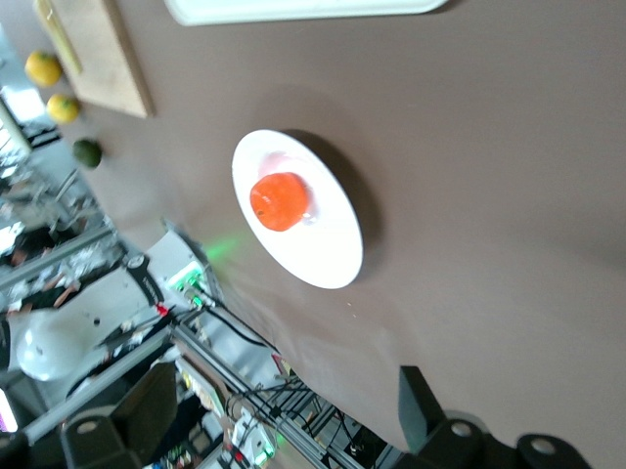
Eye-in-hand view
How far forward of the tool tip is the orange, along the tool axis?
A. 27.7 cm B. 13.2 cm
A

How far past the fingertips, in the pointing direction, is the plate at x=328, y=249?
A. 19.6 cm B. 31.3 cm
B

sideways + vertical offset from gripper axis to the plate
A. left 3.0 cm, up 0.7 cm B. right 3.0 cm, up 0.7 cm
B

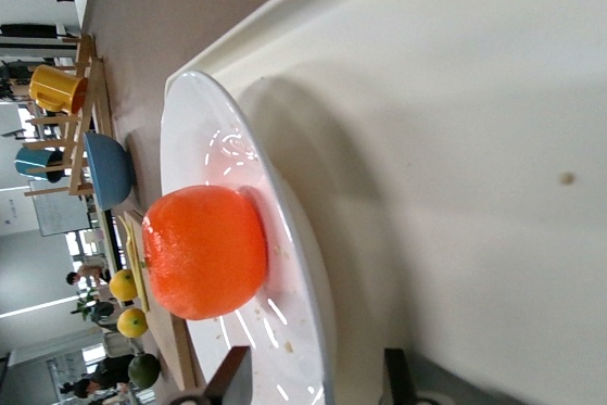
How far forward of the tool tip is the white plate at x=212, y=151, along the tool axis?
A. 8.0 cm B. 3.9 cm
A

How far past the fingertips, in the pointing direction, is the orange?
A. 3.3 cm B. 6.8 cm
A

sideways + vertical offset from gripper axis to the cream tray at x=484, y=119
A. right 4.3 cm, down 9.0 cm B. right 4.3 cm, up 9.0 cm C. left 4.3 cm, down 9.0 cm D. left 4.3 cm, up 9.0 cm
B

